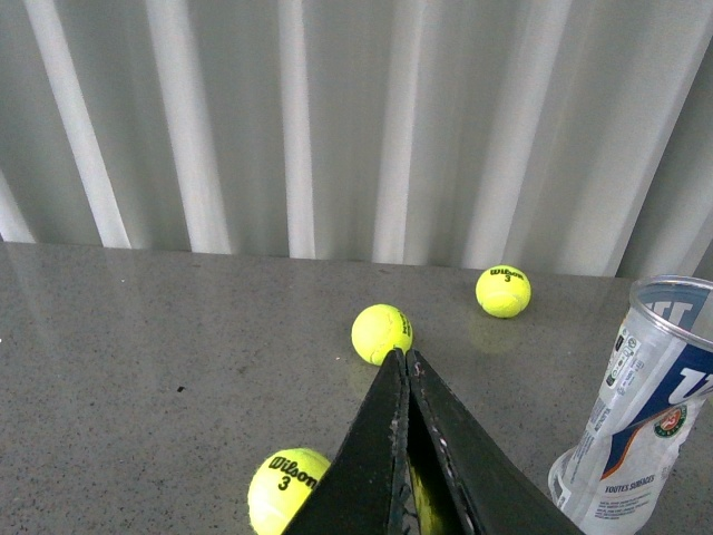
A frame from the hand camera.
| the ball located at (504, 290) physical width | 3 in |
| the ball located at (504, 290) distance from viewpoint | 22 in |
